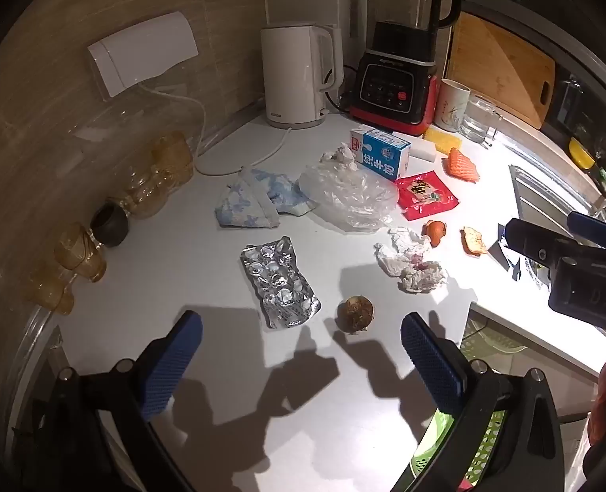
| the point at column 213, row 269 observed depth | 12 inches |
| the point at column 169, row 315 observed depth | 11 inches |
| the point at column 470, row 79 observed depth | 20 inches |
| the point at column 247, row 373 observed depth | 9 inches |
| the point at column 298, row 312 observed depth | 11 inches |
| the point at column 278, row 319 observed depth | 11 inches |
